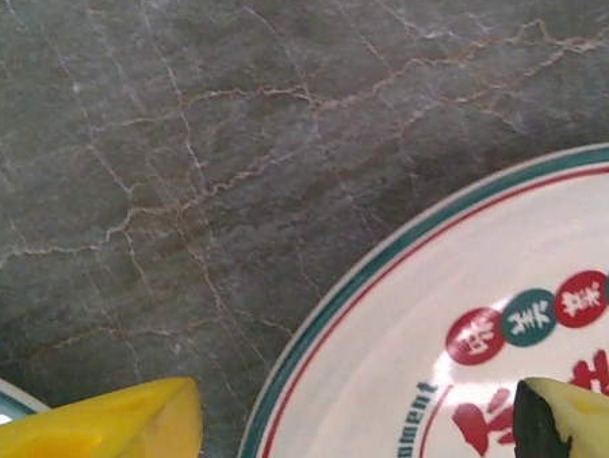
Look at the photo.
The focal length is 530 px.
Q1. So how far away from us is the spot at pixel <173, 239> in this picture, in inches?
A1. 4.7 in

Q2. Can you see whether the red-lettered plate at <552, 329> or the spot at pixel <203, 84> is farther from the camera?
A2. the red-lettered plate at <552, 329>

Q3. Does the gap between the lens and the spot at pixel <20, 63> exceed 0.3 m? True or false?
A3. false

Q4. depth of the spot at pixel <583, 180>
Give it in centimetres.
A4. 11.1 cm

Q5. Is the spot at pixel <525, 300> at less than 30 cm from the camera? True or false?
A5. true

